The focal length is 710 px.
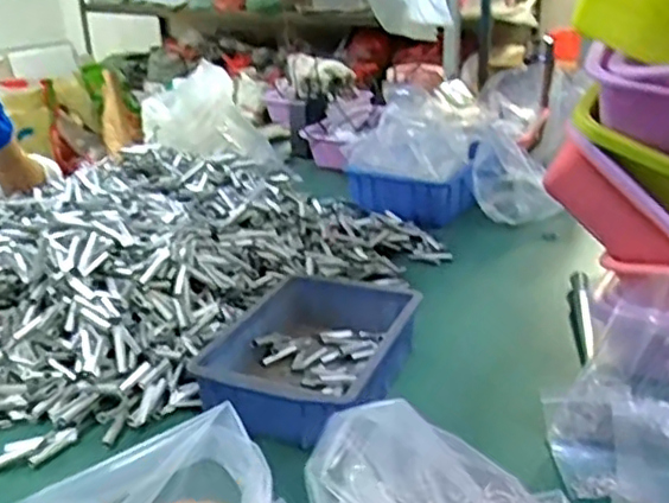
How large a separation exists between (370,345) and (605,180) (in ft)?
1.056

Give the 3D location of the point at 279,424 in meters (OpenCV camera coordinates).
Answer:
(-0.053, 0.166, 0.681)

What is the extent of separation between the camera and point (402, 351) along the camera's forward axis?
82.6cm

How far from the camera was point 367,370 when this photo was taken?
76.5cm

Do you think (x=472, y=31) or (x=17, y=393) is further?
(x=472, y=31)

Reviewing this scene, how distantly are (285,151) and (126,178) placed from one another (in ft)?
2.098

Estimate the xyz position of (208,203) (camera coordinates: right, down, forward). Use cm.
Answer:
(-17.4, -6.6, 98.0)

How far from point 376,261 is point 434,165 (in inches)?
12.85

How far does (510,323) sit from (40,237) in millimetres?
586

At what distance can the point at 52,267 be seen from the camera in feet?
2.624

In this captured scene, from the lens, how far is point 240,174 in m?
1.100

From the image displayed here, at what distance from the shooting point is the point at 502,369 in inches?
32.29

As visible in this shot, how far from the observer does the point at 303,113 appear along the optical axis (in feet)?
5.123

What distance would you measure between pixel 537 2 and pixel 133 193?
2.110 meters

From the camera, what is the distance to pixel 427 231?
3.793 ft

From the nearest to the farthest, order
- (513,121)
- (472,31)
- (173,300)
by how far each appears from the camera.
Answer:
(173,300), (513,121), (472,31)

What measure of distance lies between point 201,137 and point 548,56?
752mm

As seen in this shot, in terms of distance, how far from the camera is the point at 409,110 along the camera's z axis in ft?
4.244

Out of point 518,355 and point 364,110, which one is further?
point 364,110

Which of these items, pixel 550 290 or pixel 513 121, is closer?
pixel 550 290

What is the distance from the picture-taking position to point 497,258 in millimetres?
1112

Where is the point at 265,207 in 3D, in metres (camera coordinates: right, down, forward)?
(-0.098, -0.063, 1.003)

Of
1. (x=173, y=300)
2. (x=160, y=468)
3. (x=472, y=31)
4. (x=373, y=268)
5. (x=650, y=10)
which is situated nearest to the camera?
(x=160, y=468)
